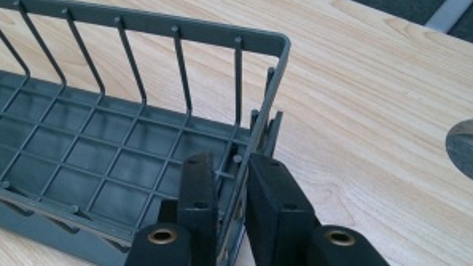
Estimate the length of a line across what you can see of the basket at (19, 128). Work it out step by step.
Physical span ≈ 13.6 cm
Edges: (40, 240), (81, 3)
Span in the image = √((81 − 40)² + (240 − 3)²) = 241 px
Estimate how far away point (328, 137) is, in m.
0.225
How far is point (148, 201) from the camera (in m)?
0.197
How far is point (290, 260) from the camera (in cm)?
7.9
